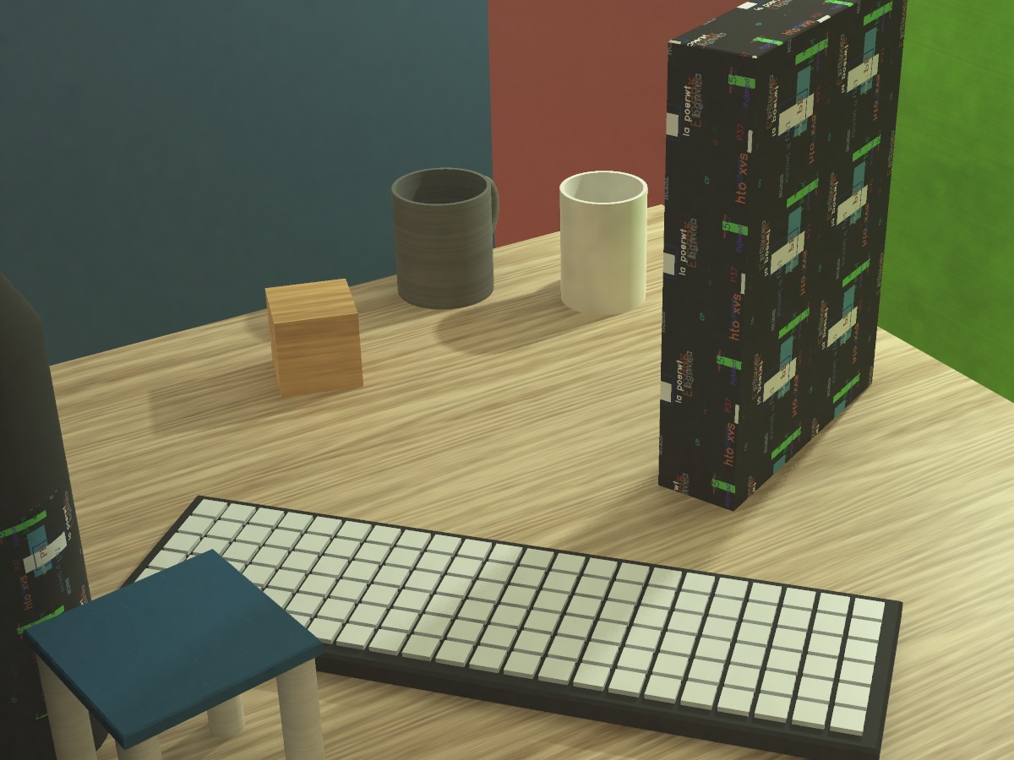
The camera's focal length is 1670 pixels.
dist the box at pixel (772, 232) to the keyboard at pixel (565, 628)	26.1cm
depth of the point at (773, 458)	106.4cm
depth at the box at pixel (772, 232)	97.2cm
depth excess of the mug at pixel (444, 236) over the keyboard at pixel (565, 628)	35.5cm
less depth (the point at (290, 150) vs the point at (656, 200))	The point at (290, 150)
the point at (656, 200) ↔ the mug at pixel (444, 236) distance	234.7cm
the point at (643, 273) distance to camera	128.3cm
